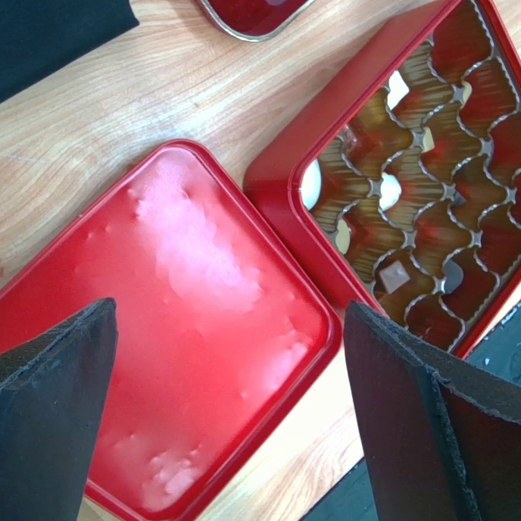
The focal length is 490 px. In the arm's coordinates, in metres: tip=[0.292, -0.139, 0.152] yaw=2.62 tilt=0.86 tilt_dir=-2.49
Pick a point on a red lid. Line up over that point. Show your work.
Red lid: at (173, 249)
Where the gripper would land: (126, 260)
Gap right in the picture: about 0.027 m
Gap up in the picture: about 0.007 m
Picture right, in the arm's axes = (cos(yaw), sin(yaw)) = (cos(2.62), sin(2.62)) = (-0.867, 0.498)
Picture up, in the arm's axes = (-sin(yaw), cos(yaw)) = (-0.498, -0.867)
Move = gap right * picture right + gap up * picture up = 0.027 * (-0.867, 0.498) + 0.007 * (-0.498, -0.867) = (-0.027, 0.007) m
New position = tip + move = (0.292, -0.139) + (-0.027, 0.007) = (0.265, -0.132) m
Distance to move = sqrt((-0.027)^2 + 0.007^2) = 0.028 m
Lined up to begin with (within 0.02 m)? 0.028 >= 0.02, so no
